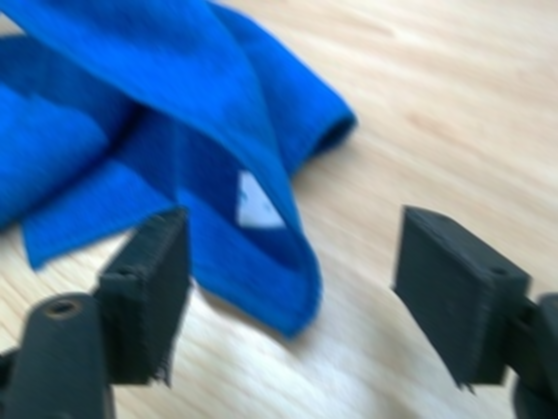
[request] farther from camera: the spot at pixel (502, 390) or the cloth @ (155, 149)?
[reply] The cloth @ (155, 149), I'd say.
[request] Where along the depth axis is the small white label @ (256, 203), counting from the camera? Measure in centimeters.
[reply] Depth: 13.8cm.
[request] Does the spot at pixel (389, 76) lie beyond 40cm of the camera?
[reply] Nope
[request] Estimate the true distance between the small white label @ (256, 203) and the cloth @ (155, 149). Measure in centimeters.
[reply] They're about 5.9cm apart.
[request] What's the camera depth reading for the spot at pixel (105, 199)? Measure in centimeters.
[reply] 15.3cm or so.
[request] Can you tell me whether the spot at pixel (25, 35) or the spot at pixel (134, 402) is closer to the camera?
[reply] That would be the spot at pixel (134, 402).
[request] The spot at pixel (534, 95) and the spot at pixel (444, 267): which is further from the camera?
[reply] The spot at pixel (534, 95) is deeper.
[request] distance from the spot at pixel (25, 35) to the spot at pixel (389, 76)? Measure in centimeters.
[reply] roughly 19.6cm
